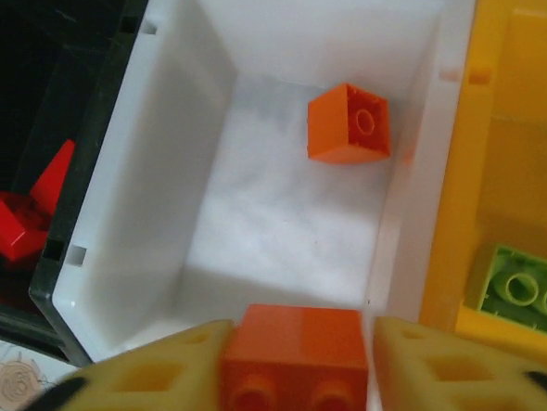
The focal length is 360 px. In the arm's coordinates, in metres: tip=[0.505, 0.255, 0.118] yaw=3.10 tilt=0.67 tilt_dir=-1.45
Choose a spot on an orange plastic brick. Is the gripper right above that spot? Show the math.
Orange plastic brick: at (349, 118)
Spot straight below the gripper: (304, 335)
Offset right in the picture ≈ 0.016 m
Offset up in the picture ≈ 0.089 m
Picture right, in the arm's axes = (cos(yaw), sin(yaw)) = (cos(3.10), sin(3.10)) = (-0.999, 0.042)
Picture up, in the arm's axes = (-sin(yaw), cos(yaw)) = (-0.042, -0.999)
Move = offset right × picture right + offset up × picture up = 0.016 × (-0.999, 0.042) + 0.089 × (-0.042, -0.999) = (-0.020, -0.088) m
New position = tip + move = (0.505, 0.255) + (-0.020, -0.088) = (0.485, 0.167) m
Length of the move = √((-0.020)² + (-0.088)²) = 0.090 m
Lined up (within 0.02 m)? 0.090 ≥ 0.02, so no
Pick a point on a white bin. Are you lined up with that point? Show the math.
White bin: at (209, 218)
Spot straight below the gripper: (304, 335)
Offset right in the picture ≈ -0.063 m
Offset up in the picture ≈ 0.048 m
Picture right, in the arm's axes = (cos(yaw), sin(yaw)) = (cos(3.10), sin(3.10)) = (-0.999, 0.042)
Picture up, in the arm's axes = (-sin(yaw), cos(yaw)) = (-0.042, -0.999)
Move = offset right × picture right + offset up × picture up = -0.063 × (-0.999, 0.042) + 0.048 × (-0.042, -0.999) = (0.061, -0.051) m
New position = tip + move = (0.505, 0.255) + (0.061, -0.051) = (0.566, 0.204) m
Length of the move = √(0.061² + (-0.051)²) = 0.080 m
Lined up (within 0.02 m)? 0.080 ≥ 0.02, so no
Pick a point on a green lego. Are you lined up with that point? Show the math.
Green lego: at (526, 289)
Spot straight below the gripper: (304, 335)
Offset right in the picture ≈ 0.088 m
Offset up in the picture ≈ 0.009 m
Picture right, in the arm's axes = (cos(yaw), sin(yaw)) = (cos(3.10), sin(3.10)) = (-0.999, 0.042)
Picture up, in the arm's axes = (-sin(yaw), cos(yaw)) = (-0.042, -0.999)
Move = offset right × picture right + offset up × picture up = 0.088 × (-0.999, 0.042) + 0.009 × (-0.042, -0.999) = (-0.088, -0.005) m
New position = tip + move = (0.505, 0.255) + (-0.088, -0.005) = (0.417, 0.250) m
Length of the move = √((-0.088)² + (-0.005)²) = 0.088 m
Lined up (within 0.02 m)? 0.088 ≥ 0.02, so no
